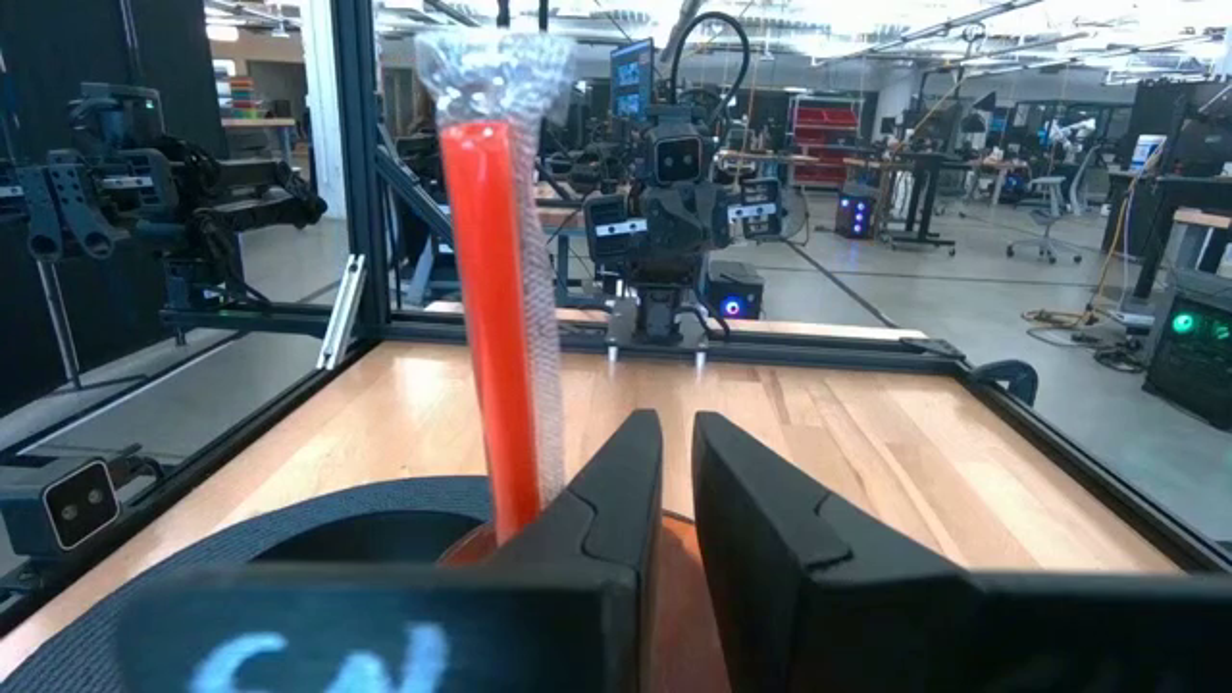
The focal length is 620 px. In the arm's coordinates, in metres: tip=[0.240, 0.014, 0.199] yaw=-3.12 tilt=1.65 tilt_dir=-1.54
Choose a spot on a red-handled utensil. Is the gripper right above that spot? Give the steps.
Red-handled utensil: pixel (491, 289)
Spot straight below the gripper: below the picture
Error right in the picture ≈ -0.029 m
Error up in the picture ≈ -0.015 m, after correcting for the viewing angle (in raw pixels, the point is above the landing spot)
Picture right, in the arm's axes = (cos(yaw), sin(yaw)) = (cos(-3.12), sin(-3.12)) = (-1.000, -0.022)
Picture up, in the arm's axes = (-sin(yaw), cos(yaw)) = (0.022, -1.000)
Move = error right * picture right + error up * picture up = -0.029 * (-1.000, -0.022) + (-0.015) * (0.022, -1.000) = (0.029, 0.016) m
Goal = tip + move = (0.240, 0.014) + (0.029, 0.016) = (0.269, 0.030) m
Distance to move = sqrt(0.029^2 + 0.016^2) = 0.033 m
Lined up (within 0.02 m)? 0.033 >= 0.02, so no
